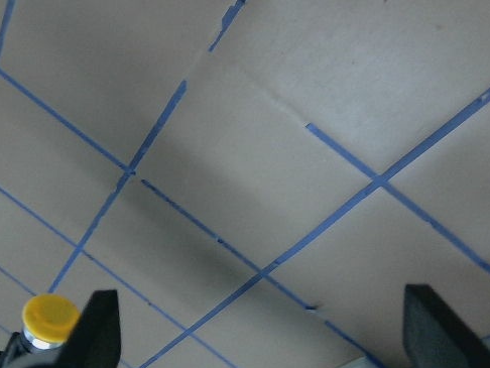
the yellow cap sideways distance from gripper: Left by 6.5 inches.
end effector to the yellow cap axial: 9.4 inches.
